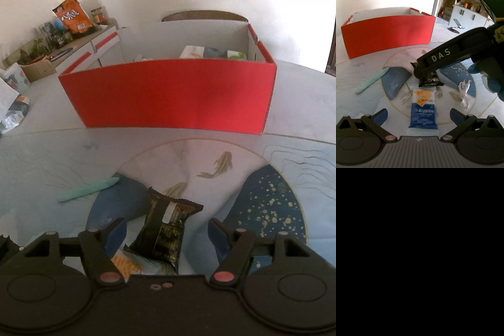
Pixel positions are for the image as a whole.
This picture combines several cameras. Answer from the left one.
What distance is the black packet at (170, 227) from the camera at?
approximately 0.157 m
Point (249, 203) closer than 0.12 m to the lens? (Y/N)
N
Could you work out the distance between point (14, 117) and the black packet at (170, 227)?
approximately 0.494 m
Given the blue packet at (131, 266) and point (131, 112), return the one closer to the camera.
the blue packet at (131, 266)
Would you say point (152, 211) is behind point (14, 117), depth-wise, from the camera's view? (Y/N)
N
